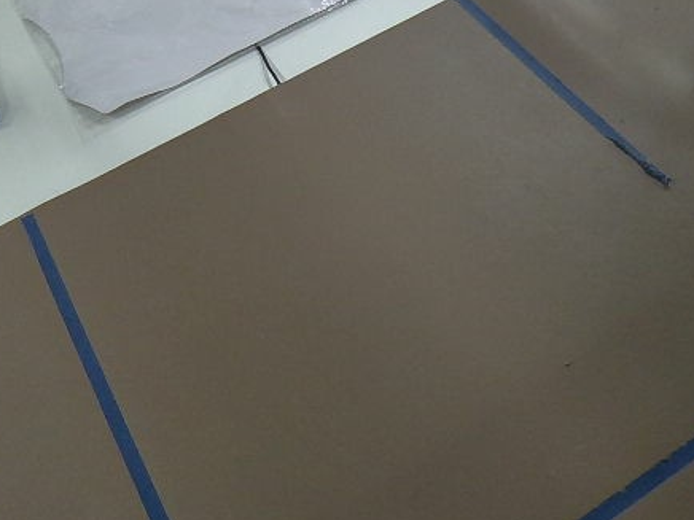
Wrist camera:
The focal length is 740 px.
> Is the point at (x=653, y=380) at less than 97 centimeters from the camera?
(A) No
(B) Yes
(B) Yes
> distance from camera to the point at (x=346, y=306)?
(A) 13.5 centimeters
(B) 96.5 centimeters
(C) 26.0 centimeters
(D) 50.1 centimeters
(D) 50.1 centimeters
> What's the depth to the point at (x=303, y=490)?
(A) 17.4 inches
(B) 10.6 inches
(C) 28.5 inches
(A) 17.4 inches
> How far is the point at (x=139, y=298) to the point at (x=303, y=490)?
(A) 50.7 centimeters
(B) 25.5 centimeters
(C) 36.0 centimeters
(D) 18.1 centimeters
(D) 18.1 centimeters
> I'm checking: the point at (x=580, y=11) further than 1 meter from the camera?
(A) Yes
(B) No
(B) No
